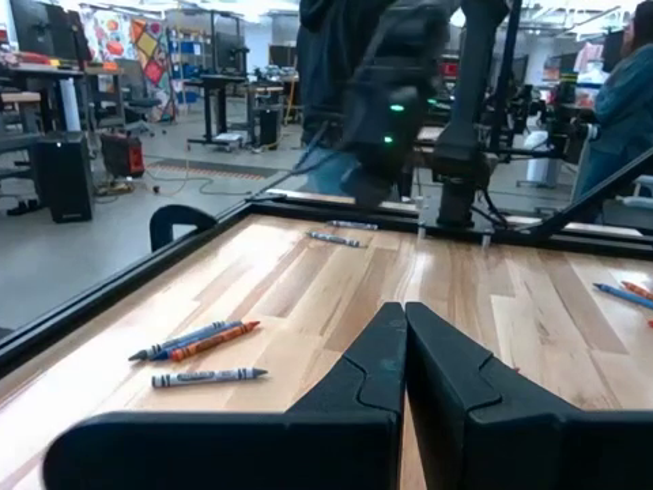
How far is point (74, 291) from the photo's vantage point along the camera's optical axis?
2446 millimetres

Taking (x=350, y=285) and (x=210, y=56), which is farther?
(x=210, y=56)

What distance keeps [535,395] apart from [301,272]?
1.749ft

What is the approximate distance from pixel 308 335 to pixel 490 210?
19.15 inches

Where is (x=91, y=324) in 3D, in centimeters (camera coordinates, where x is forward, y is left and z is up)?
(45.7, 23.2, -7.9)

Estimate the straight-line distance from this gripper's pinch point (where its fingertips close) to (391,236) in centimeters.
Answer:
64.4

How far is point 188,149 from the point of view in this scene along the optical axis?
18.088ft

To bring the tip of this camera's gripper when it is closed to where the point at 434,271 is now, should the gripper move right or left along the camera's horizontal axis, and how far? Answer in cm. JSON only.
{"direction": "right", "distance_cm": 13.2}

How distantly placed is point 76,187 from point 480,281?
3.631 meters

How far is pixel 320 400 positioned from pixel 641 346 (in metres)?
0.510

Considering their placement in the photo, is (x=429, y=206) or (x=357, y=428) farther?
(x=429, y=206)

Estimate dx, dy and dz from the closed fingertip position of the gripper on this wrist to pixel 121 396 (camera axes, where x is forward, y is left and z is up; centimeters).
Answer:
(25.1, 18.0, -9.9)

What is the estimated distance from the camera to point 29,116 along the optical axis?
371.9cm

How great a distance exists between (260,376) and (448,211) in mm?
469

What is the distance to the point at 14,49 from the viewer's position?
12.985 ft

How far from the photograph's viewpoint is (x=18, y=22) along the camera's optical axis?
397.1cm

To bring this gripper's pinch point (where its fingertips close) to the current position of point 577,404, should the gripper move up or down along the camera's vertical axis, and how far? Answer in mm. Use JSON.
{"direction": "down", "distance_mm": 115}

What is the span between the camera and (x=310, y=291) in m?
0.538

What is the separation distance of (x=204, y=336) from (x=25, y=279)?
2642 millimetres

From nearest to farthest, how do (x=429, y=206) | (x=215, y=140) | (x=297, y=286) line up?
(x=297, y=286)
(x=429, y=206)
(x=215, y=140)

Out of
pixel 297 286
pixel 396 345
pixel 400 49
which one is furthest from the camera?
pixel 297 286

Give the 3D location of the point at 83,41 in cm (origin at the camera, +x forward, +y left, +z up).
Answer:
(449.6, 235.0, 197.9)

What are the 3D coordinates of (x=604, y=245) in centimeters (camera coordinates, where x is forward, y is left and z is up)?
(68.9, -46.1, -0.1)

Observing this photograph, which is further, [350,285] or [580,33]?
[580,33]

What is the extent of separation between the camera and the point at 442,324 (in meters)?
0.089

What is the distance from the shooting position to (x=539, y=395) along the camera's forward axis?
0.060 meters

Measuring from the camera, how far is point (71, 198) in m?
3.526
